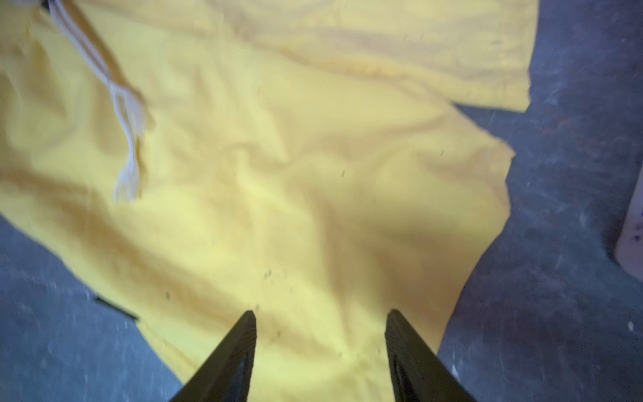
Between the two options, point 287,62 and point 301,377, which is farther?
point 287,62

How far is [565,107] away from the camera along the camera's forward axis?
207mm

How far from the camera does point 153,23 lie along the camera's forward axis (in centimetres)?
22.1

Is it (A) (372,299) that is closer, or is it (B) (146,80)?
(A) (372,299)

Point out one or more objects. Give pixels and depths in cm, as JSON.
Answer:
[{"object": "yellow shorts", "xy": [278, 156], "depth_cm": 19.2}]

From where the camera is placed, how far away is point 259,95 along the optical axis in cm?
20.4

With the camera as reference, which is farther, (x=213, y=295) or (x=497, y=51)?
(x=497, y=51)

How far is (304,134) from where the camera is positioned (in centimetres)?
19.3

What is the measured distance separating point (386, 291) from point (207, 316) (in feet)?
0.47

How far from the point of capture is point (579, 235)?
18.9 cm

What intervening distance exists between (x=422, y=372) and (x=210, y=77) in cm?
24.6

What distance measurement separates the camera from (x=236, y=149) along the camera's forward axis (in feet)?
0.65

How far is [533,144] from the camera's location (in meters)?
0.20

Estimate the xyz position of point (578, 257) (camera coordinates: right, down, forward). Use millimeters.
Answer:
(217, 48, 186)

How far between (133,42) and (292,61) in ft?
0.51

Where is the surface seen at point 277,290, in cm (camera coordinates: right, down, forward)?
(-3.2, 7.2, 18.3)

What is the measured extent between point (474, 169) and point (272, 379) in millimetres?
227

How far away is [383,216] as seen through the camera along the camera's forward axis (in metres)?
0.18
